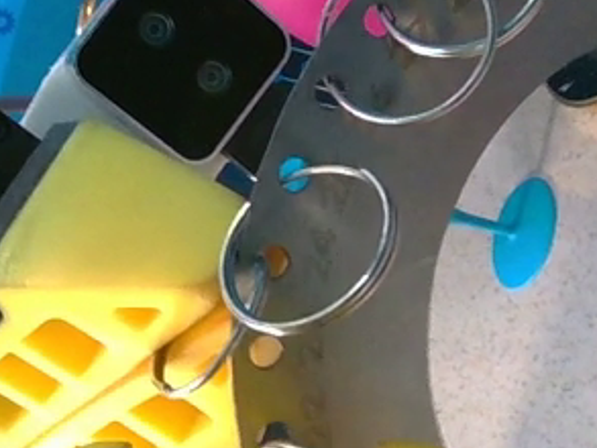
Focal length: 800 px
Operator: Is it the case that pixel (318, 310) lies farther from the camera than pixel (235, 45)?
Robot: no
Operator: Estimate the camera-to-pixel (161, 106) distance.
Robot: ~18.7 cm
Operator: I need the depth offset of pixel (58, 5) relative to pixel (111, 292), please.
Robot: ~73.3 cm
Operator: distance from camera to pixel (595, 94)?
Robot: ~45.4 cm
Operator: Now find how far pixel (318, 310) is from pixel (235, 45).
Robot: ~10.1 cm
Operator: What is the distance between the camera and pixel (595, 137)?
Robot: ~48.3 cm
